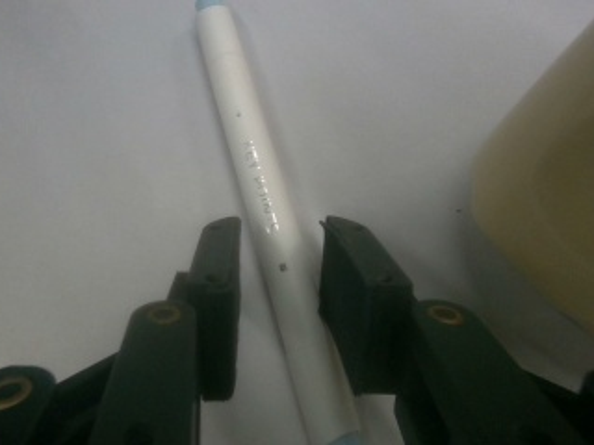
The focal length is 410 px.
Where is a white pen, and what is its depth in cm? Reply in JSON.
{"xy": [322, 392], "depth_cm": 9.9}
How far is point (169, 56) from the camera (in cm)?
14.5
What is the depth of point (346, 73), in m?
0.136
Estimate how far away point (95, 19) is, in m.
0.153
